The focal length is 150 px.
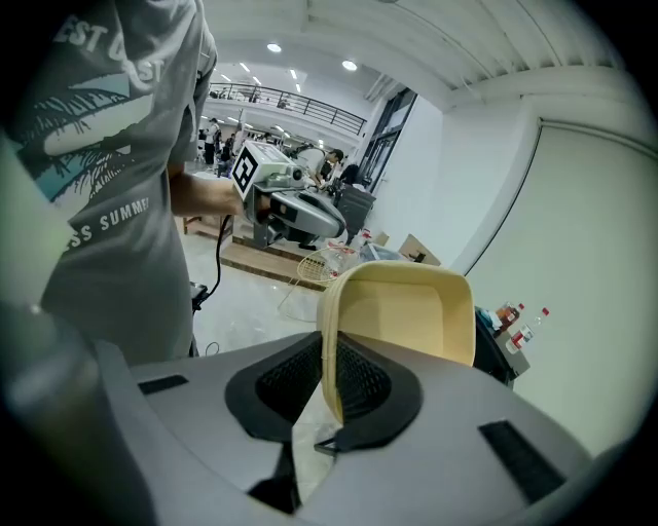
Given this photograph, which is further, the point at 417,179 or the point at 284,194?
the point at 417,179

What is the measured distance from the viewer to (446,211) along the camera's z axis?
47.59 inches

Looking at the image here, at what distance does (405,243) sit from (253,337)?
5.896ft

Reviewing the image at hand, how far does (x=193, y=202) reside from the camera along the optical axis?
0.890ft

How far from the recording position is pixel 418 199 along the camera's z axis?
1.640 metres

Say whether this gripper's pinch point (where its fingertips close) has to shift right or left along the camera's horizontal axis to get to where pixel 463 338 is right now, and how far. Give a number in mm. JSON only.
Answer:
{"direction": "right", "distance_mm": 164}

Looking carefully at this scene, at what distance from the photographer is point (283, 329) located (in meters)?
1.265

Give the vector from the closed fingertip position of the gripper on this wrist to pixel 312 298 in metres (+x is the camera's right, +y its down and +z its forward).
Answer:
(-0.182, 0.389, 1.585)

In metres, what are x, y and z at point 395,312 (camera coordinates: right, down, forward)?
(0.068, 0.056, 0.148)

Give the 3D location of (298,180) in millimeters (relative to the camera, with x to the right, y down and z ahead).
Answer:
(-54, -140, 256)

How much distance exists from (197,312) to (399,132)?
15.857 ft

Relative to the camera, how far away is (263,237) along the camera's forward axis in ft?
0.899

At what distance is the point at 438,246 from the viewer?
123.2 cm

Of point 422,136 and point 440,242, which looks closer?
point 440,242

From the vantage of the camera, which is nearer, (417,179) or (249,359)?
(249,359)

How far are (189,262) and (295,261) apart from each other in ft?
4.141

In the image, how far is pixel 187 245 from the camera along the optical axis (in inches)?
60.83

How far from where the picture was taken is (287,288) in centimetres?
168.0

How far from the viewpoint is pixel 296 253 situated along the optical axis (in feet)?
6.408

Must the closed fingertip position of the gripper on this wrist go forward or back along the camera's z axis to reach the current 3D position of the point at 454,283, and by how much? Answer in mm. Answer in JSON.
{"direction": "forward", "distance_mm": 35}

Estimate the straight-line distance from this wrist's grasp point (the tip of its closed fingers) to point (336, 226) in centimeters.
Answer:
13.7

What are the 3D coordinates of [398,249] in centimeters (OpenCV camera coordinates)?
(86.1, -12.2, 182.4)

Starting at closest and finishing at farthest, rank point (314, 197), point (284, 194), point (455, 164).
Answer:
point (284, 194), point (314, 197), point (455, 164)

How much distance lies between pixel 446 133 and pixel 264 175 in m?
2.292

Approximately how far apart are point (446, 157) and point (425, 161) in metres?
0.390

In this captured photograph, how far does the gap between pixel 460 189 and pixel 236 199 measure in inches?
65.60

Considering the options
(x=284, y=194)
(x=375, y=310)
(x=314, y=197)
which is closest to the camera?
(x=375, y=310)
